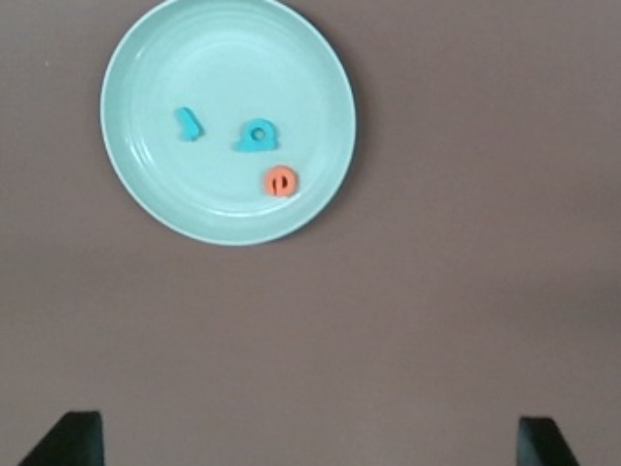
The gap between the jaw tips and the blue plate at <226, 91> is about forty-two centimetres.
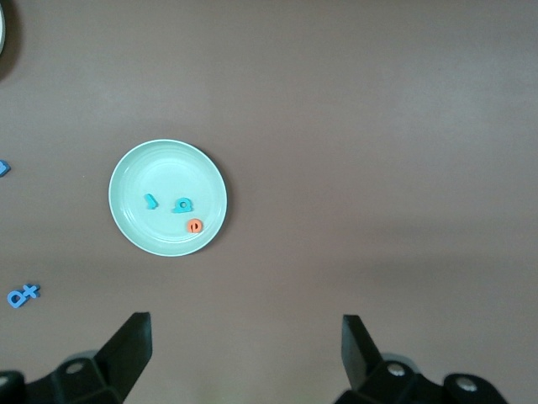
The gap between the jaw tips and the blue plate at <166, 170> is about forty-four centimetres.
